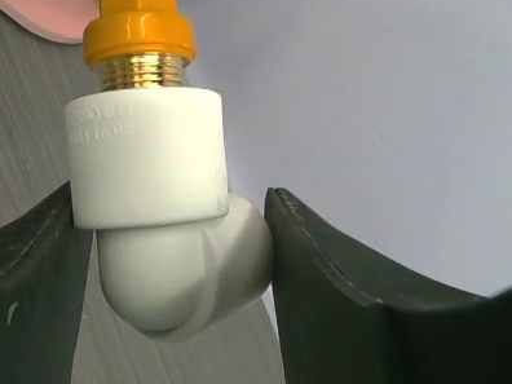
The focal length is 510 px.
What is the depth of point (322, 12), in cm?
59.4
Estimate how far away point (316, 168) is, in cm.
64.1
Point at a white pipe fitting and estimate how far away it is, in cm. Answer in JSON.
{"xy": [184, 246], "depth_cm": 11.5}
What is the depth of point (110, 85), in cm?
12.0
